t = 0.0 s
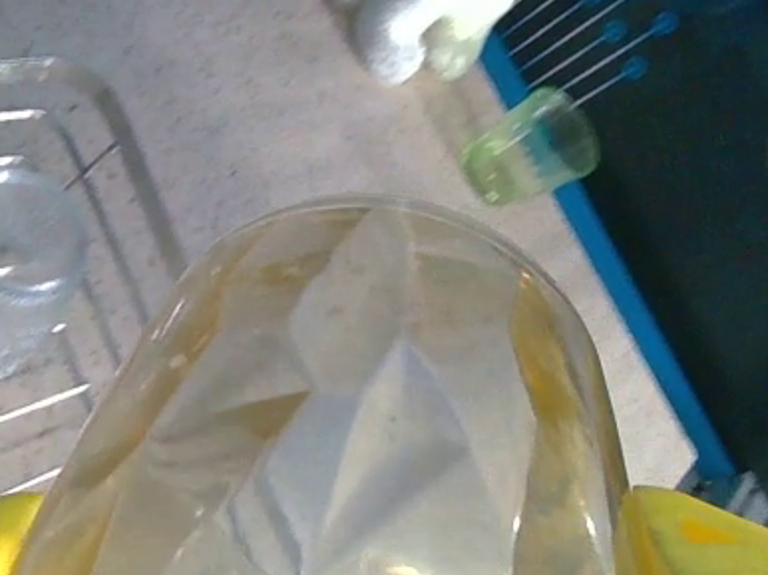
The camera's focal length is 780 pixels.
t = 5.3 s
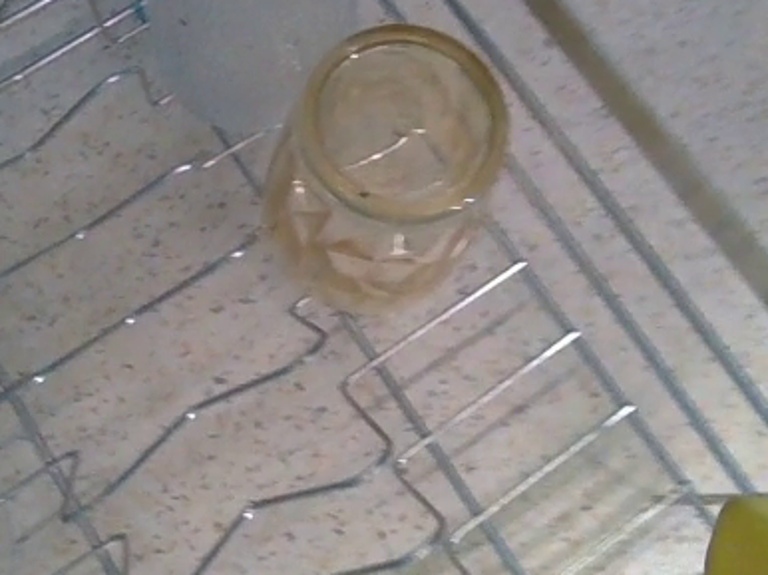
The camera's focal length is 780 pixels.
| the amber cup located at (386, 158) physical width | 6cm |
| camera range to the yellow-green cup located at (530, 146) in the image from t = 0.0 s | 58cm |
